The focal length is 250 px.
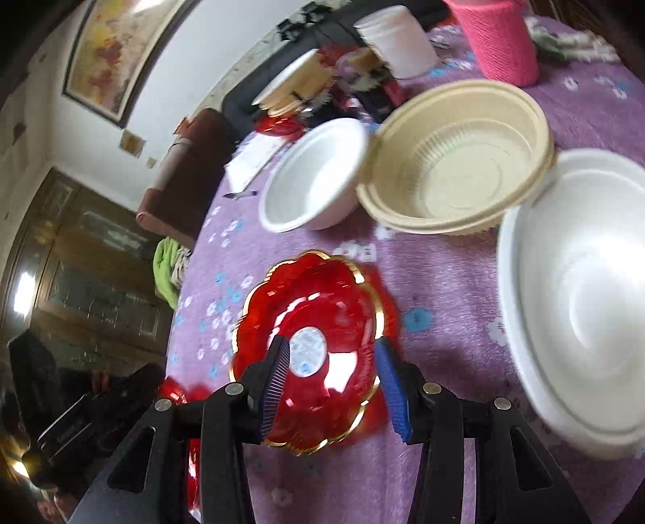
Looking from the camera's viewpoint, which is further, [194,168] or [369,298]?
[194,168]

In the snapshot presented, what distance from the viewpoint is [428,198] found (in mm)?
173

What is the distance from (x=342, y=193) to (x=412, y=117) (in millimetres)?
91

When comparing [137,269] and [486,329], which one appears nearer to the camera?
[486,329]

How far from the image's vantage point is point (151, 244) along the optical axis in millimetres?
2648

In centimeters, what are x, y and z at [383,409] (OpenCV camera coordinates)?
(3.6, 8.7, 14.5)

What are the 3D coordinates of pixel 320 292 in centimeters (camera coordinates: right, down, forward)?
(-0.7, 1.3, 21.0)

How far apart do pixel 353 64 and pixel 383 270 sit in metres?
0.218

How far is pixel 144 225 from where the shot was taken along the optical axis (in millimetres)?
1099

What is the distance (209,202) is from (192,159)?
12.09 inches

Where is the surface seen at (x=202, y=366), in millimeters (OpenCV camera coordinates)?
(-179, 126, 304)

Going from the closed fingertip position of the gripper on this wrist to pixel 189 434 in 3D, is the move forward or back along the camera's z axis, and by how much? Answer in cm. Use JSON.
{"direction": "back", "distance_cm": 6.7}

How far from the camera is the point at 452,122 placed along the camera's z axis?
0.148 metres

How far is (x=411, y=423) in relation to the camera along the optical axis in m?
0.066

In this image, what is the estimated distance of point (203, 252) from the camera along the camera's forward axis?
17.17 inches

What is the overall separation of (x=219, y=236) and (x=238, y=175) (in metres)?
0.150

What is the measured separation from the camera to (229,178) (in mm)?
497

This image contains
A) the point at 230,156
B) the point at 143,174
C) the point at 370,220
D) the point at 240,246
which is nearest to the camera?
the point at 370,220

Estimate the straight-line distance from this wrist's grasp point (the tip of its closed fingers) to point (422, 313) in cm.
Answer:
6.5

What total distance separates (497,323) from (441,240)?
70 millimetres

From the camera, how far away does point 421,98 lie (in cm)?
15.4

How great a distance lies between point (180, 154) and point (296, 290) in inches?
57.90

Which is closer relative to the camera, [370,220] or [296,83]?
[370,220]

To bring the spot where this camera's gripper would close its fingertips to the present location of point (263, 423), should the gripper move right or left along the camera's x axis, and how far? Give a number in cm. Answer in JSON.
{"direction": "left", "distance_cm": 2.3}

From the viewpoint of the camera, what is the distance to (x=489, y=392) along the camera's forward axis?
0.355 ft

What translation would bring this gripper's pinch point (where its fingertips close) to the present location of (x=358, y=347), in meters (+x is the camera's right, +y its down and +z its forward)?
(0.020, 0.012, 0.039)

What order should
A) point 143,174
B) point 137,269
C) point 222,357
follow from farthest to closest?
point 137,269
point 143,174
point 222,357
